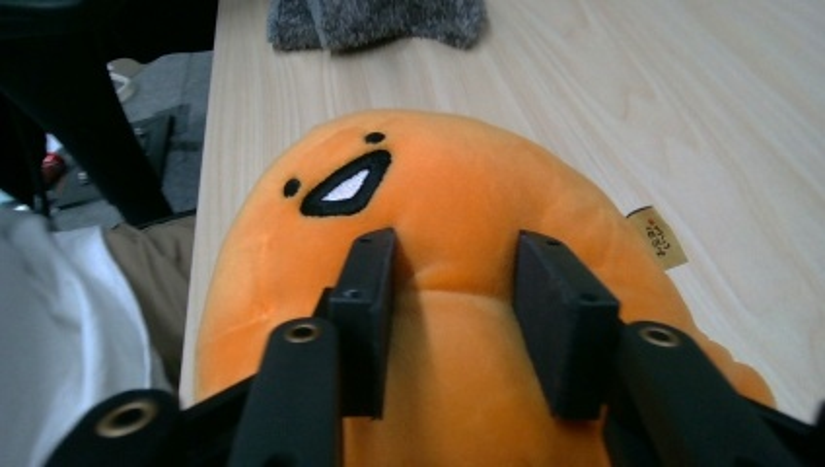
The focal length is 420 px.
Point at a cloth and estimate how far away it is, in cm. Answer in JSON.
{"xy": [335, 24], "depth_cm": 26.9}
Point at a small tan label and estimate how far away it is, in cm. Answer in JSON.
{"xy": [645, 218], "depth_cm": 18.6}
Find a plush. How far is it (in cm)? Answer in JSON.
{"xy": [434, 176], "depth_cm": 11.2}
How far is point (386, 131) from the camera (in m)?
0.13
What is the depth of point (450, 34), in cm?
27.2
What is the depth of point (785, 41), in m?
0.24
